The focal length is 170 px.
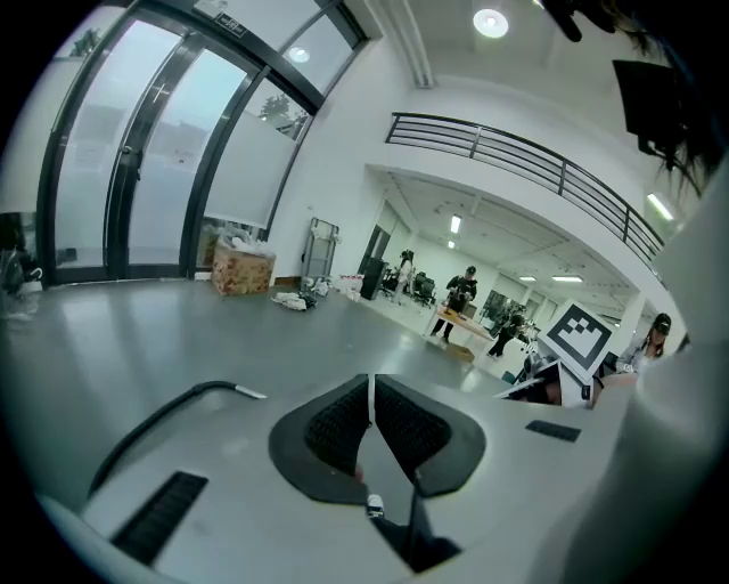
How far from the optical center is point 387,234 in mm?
5423

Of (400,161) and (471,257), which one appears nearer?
(400,161)

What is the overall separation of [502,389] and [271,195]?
13.028ft

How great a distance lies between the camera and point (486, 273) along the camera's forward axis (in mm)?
5633

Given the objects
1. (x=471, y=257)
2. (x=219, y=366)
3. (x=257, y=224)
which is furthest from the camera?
(x=471, y=257)

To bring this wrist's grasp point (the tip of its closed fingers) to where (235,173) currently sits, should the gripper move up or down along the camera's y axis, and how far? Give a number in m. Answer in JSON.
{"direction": "up", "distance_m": 1.370}

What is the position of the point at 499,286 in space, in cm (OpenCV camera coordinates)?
(494.0, -26.8, 558.2)

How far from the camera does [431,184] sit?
293.9 cm

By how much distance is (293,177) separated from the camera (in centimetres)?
183.2

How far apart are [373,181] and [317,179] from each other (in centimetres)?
149.7

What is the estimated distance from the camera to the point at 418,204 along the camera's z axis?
14.192ft

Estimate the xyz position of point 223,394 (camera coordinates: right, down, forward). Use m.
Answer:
(-0.758, 0.524, 0.657)

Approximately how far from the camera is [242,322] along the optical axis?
1.26 m

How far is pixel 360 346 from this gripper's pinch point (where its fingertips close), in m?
1.67

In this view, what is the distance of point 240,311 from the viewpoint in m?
1.38

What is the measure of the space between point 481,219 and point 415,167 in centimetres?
207.5

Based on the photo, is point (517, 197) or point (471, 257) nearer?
point (517, 197)

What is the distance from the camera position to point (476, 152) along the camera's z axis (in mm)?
1998

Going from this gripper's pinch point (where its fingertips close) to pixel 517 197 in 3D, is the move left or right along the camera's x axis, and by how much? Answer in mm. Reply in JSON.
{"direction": "right", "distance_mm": 2080}

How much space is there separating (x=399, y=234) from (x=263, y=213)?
15.799ft

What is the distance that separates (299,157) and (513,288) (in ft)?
24.46

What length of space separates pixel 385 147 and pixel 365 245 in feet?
7.05

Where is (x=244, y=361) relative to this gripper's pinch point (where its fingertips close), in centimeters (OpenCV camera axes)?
(-81.9, 38.3, 81.8)

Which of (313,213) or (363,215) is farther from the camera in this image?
(363,215)

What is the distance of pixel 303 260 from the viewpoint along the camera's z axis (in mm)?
2438

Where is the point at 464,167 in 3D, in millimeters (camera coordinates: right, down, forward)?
(1405, -1878, 1998)

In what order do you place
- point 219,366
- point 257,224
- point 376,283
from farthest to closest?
point 376,283
point 257,224
point 219,366
